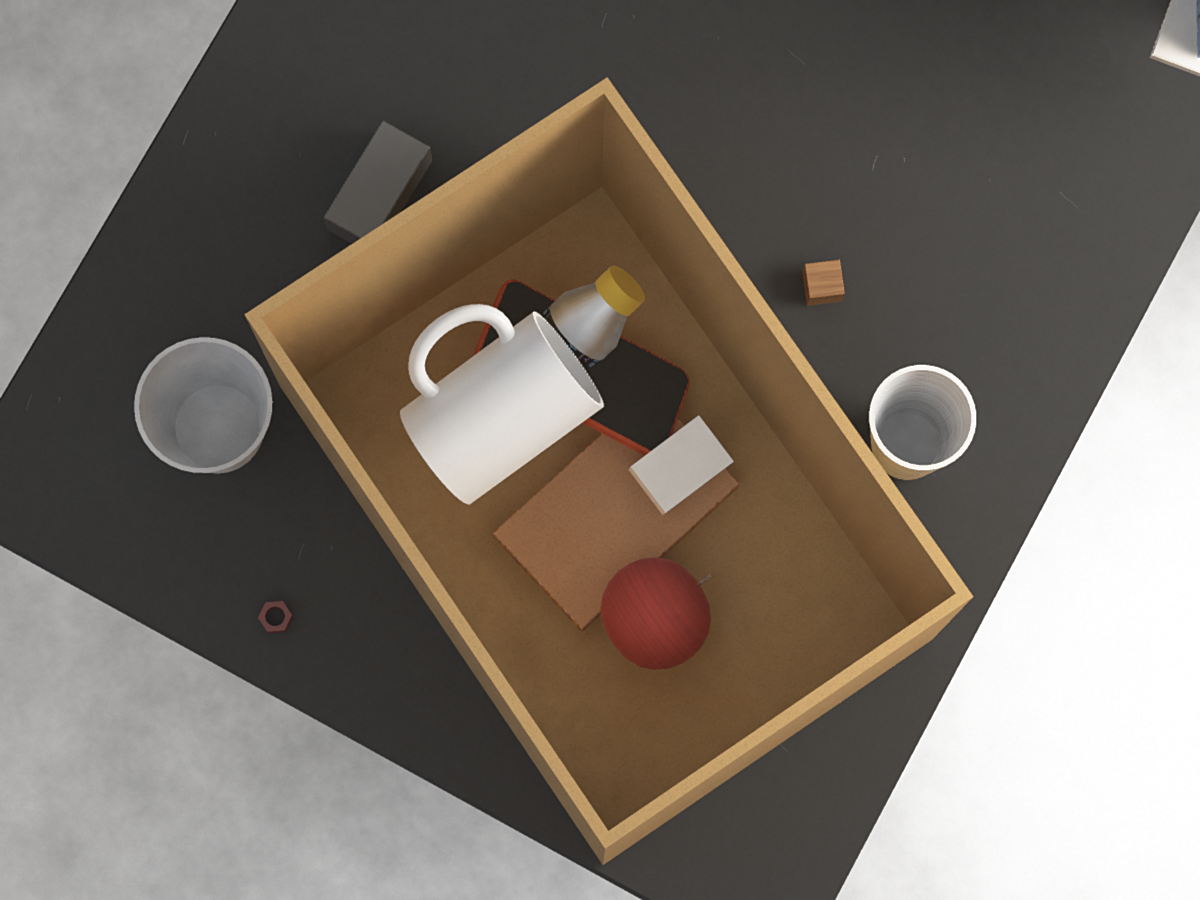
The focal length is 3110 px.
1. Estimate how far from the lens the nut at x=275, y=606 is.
Approx. 2.02 meters.
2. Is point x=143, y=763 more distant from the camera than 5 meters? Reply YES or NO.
NO.
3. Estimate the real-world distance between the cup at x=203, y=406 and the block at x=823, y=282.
Approx. 0.42 meters.
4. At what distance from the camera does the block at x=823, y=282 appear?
Approx. 2.05 meters.
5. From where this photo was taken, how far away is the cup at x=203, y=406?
Approx. 2.05 meters.
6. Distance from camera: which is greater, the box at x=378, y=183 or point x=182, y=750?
Point x=182, y=750.
